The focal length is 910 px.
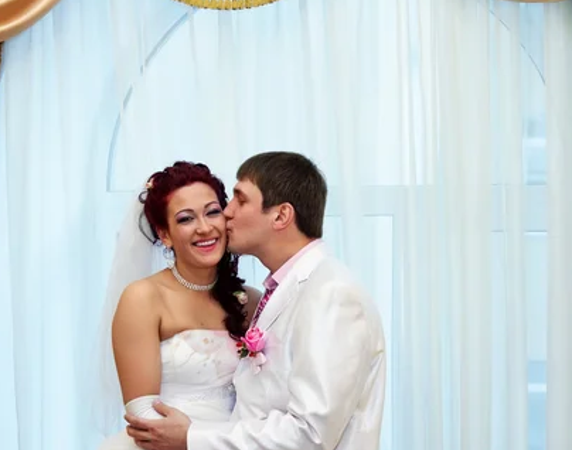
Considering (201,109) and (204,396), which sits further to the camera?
(201,109)

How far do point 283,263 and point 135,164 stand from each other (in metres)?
1.02

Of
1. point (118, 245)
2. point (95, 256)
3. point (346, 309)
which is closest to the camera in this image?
point (346, 309)

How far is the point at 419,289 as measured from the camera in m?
3.04

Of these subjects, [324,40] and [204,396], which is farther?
[324,40]

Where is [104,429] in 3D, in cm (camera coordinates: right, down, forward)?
(-58, 65, 286)

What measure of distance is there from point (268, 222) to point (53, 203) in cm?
132

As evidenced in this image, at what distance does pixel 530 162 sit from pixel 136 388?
1.54 m

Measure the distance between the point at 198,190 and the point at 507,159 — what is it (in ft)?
3.46

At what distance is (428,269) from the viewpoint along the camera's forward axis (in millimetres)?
3023

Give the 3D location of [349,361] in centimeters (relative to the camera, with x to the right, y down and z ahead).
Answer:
(15, 33, 216)

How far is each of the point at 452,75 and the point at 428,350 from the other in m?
0.92

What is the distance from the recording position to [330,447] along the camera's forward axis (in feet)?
7.03

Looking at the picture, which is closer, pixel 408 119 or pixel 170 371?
pixel 170 371

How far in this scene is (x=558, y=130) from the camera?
9.68 ft

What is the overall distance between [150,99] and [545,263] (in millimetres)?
1498

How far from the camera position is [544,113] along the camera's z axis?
304 centimetres

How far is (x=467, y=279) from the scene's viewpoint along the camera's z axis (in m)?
2.99

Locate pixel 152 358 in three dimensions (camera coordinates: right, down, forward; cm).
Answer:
(-37, 37, 247)

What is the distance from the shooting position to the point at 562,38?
297 centimetres

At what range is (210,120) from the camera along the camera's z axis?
323 cm

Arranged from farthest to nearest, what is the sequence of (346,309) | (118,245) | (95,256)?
(95,256)
(118,245)
(346,309)

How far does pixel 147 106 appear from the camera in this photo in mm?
3254
